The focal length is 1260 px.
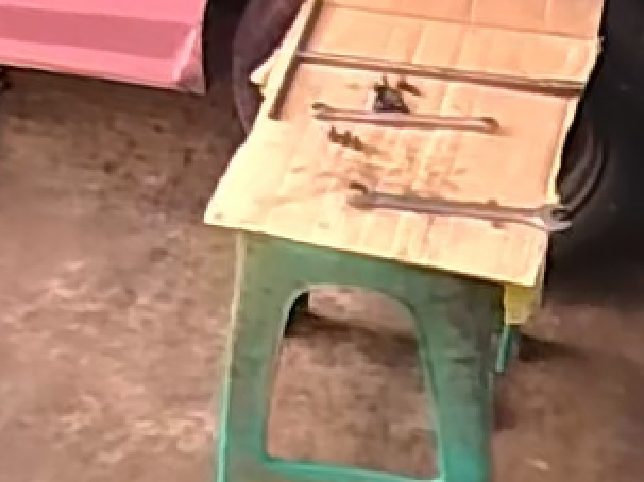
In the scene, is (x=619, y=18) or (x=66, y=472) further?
(x=66, y=472)

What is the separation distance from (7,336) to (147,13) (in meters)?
0.478

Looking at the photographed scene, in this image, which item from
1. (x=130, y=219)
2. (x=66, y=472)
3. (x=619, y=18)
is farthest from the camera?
(x=130, y=219)

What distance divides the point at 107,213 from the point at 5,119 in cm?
26.5

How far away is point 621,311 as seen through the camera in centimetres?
163.3

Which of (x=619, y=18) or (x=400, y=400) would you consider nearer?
(x=619, y=18)

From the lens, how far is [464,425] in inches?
52.22

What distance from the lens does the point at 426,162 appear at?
1194 mm

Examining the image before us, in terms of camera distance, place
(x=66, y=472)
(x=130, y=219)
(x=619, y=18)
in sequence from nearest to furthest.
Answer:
(x=619, y=18), (x=66, y=472), (x=130, y=219)

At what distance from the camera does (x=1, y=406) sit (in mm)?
1580

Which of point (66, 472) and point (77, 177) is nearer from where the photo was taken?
point (66, 472)

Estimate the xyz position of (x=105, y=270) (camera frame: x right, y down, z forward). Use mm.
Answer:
(-297, 41, 1712)

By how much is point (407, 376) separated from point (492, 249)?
50.4 centimetres

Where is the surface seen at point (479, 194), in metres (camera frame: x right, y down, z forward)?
(0.143, -0.043, 1.162)

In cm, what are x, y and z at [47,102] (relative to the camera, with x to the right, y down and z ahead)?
(-42.9, -21.6, 194.9)

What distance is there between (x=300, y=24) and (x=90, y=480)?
60.4 centimetres

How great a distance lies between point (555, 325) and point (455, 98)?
47.9 centimetres

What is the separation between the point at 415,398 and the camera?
158.4 centimetres

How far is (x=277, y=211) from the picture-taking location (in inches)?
45.76

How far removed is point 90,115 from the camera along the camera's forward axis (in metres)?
1.930

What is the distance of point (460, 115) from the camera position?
1.232 meters

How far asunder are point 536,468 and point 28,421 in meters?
0.623

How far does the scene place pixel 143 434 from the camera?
5.039ft
